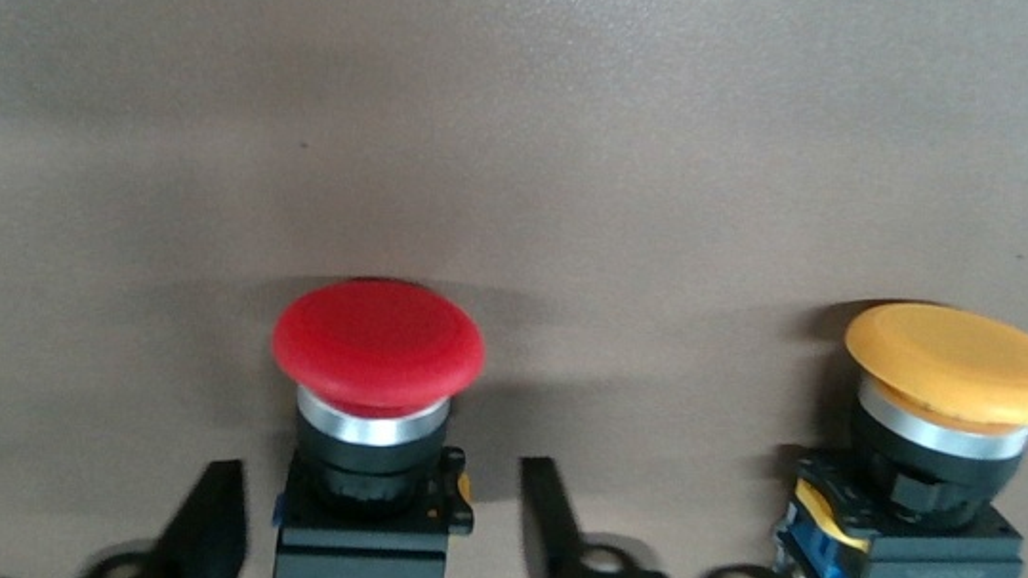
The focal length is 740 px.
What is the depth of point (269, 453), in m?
0.160
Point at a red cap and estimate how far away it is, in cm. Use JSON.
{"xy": [380, 348], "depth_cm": 13.0}
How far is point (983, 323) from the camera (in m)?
0.150
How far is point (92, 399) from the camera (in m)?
0.153
